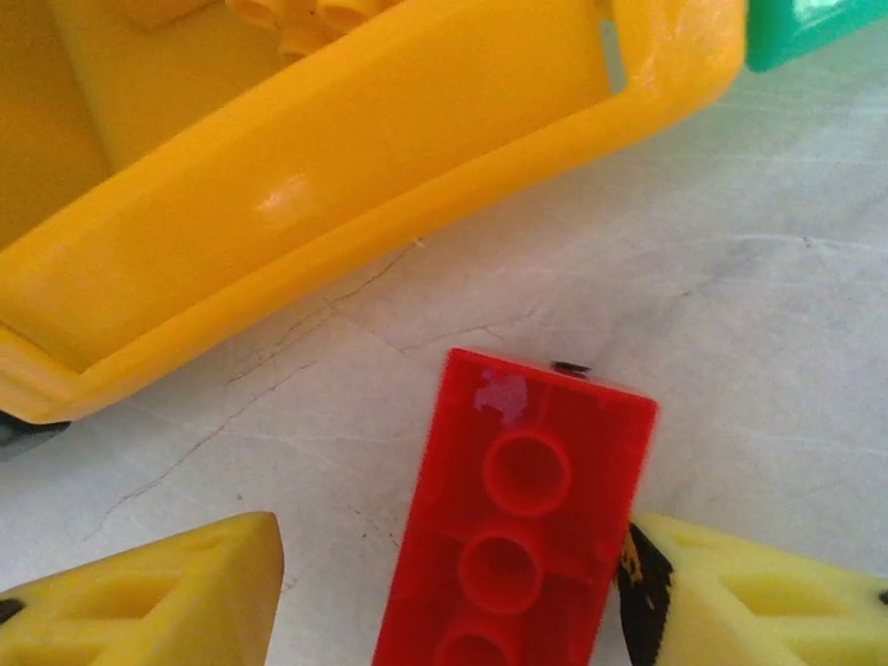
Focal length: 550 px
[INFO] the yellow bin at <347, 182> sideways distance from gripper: 1.3 cm to the left
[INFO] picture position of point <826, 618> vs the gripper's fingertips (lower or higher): lower
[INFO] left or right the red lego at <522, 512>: right
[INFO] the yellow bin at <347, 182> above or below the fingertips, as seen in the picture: above
